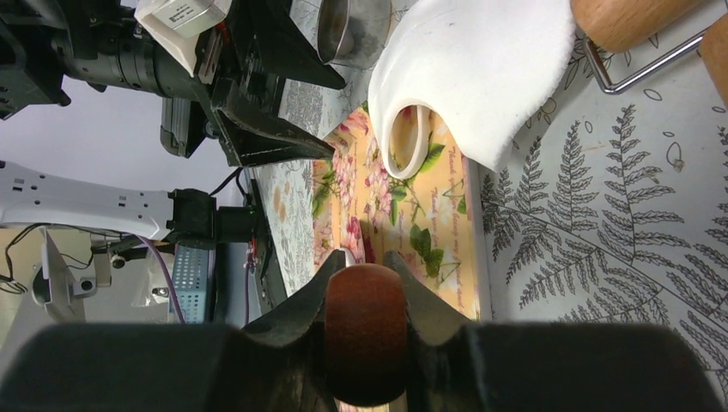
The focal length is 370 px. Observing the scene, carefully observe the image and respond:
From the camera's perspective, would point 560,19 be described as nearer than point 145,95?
Yes

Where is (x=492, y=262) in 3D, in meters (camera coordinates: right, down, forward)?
(0.062, 0.026, 0.184)

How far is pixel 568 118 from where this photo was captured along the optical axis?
151 millimetres

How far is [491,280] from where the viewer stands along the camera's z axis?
0.184 metres

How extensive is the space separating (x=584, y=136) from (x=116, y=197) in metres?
0.551

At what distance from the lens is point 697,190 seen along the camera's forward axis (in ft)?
0.371

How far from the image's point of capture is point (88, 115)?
731 millimetres

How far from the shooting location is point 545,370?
36 mm

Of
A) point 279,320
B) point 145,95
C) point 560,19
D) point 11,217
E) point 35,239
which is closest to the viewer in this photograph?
point 279,320

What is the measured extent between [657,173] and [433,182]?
11.5 centimetres

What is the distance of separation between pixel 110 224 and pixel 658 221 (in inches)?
22.68

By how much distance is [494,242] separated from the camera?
18.4cm

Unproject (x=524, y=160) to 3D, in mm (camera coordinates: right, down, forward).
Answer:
(72, -23, 170)

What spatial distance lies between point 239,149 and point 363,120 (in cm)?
10.3

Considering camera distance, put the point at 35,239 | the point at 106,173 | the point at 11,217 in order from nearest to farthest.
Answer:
the point at 11,217
the point at 106,173
the point at 35,239

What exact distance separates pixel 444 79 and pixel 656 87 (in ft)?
0.274

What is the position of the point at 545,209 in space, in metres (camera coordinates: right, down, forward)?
(0.077, -0.001, 0.159)

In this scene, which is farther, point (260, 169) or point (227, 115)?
point (260, 169)

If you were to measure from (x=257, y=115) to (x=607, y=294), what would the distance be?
0.749ft

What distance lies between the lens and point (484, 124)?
0.162 m

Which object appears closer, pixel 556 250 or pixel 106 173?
pixel 556 250

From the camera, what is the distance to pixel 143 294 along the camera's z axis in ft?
3.745

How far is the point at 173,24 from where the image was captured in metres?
0.206
